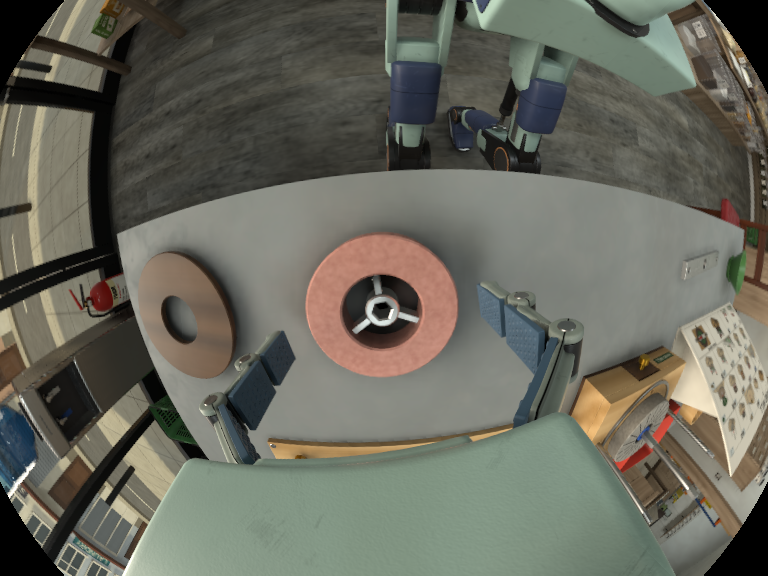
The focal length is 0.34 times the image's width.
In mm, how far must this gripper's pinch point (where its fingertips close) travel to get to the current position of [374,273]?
37

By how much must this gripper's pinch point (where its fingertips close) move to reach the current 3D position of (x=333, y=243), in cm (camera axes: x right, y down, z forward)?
(-3.8, -6.0, 3.3)

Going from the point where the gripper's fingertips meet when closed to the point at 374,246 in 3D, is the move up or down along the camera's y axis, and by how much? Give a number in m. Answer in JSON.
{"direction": "up", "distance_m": 0.053}

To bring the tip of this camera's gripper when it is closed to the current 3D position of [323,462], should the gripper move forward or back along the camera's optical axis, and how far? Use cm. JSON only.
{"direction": "back", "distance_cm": 12.0}

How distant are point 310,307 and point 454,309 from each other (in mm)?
108

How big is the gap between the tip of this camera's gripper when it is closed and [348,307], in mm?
58

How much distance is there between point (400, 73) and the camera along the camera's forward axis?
1.027ft

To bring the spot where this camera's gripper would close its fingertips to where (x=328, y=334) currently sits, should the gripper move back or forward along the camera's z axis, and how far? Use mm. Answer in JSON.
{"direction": "forward", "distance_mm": 26}

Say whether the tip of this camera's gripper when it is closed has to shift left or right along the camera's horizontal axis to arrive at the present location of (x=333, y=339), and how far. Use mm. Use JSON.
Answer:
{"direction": "left", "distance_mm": 37}

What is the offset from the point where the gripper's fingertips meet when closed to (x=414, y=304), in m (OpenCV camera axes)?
(0.028, -0.011, 0.049)

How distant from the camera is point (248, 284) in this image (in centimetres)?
21.1

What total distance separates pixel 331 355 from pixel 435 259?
11.0 centimetres

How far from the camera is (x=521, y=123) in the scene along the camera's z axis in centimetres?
40.0

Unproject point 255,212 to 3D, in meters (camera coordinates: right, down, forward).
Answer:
(-0.108, -0.063, 0.193)

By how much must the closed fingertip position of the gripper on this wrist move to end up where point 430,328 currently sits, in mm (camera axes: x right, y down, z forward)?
(37, 6, 25)

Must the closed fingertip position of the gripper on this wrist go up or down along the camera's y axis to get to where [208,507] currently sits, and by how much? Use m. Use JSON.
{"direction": "down", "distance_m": 0.019}

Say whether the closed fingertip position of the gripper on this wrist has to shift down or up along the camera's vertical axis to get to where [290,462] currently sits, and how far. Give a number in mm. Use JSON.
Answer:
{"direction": "down", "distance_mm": 16}

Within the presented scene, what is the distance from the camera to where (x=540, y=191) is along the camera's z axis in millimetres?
188

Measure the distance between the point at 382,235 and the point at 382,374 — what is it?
4.40 inches

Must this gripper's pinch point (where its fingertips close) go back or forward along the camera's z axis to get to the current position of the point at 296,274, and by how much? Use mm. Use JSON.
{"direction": "forward", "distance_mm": 41}
